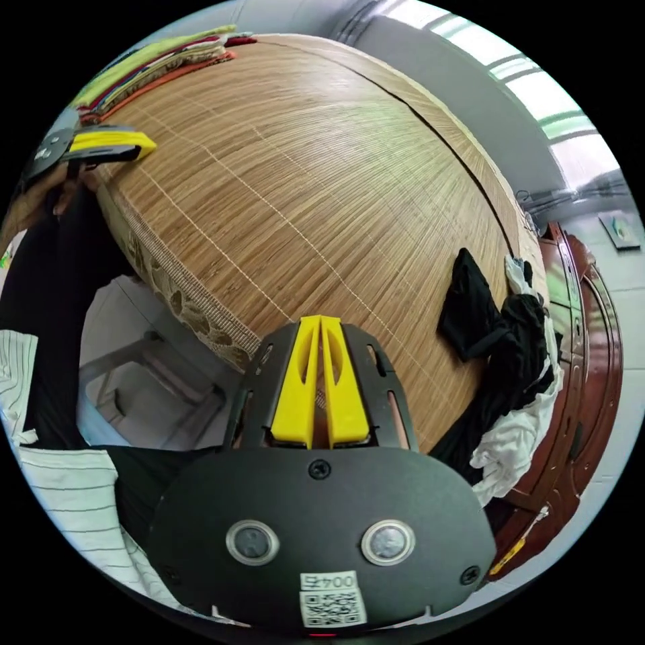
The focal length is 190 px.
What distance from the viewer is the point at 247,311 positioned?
156mm

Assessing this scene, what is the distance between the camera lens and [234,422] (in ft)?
0.205

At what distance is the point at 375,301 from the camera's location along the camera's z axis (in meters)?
0.208

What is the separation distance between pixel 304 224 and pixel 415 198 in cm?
21.7

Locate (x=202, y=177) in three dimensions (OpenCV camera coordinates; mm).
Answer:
(-130, -160, 135)

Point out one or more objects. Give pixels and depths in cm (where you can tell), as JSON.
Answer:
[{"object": "dark wooden headboard", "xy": [584, 376]}, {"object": "black shorts", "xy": [470, 316], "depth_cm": 24.4}]

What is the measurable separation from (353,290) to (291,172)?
0.159m

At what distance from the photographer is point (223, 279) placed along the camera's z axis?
148 mm

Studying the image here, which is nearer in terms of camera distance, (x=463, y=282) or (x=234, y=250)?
(x=234, y=250)

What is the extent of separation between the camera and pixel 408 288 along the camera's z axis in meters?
0.228

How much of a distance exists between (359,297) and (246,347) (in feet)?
0.410

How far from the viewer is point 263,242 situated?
6.34 inches

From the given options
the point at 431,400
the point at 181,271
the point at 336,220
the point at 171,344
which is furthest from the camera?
the point at 171,344

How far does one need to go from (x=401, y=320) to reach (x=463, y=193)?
455 millimetres

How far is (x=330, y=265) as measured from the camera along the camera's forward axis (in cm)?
18.7

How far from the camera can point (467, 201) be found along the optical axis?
336 mm

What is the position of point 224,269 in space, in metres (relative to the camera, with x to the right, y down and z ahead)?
(-0.088, -0.051, 0.148)
